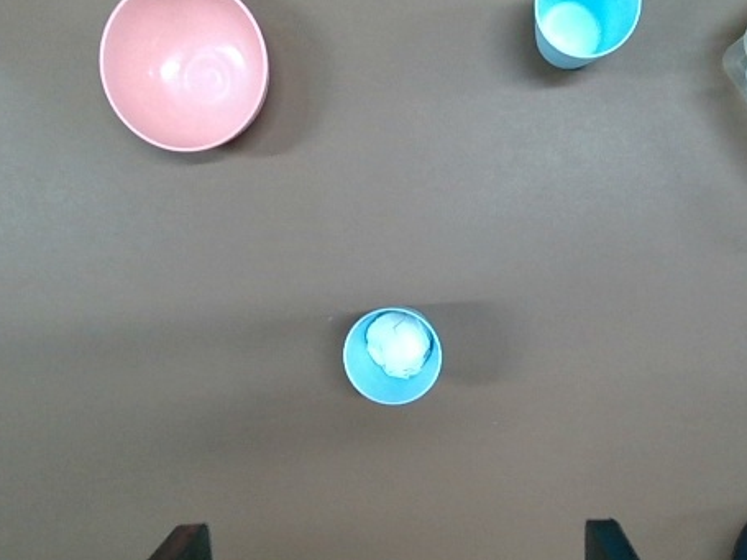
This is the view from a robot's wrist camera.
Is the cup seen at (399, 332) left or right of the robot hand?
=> Left, judging by the image.
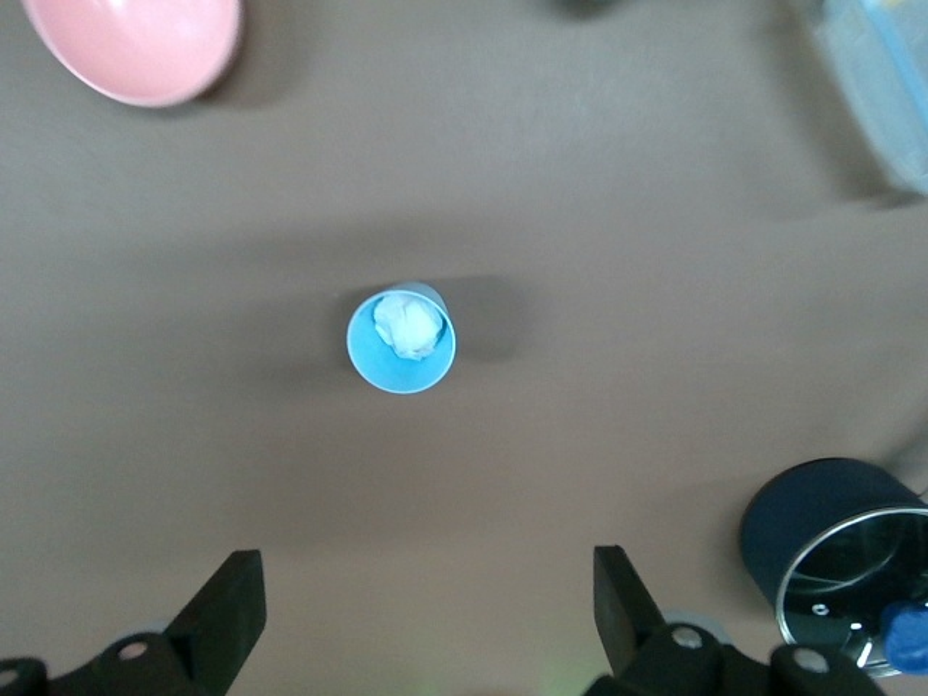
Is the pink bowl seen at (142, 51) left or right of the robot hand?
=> Left, judging by the image.
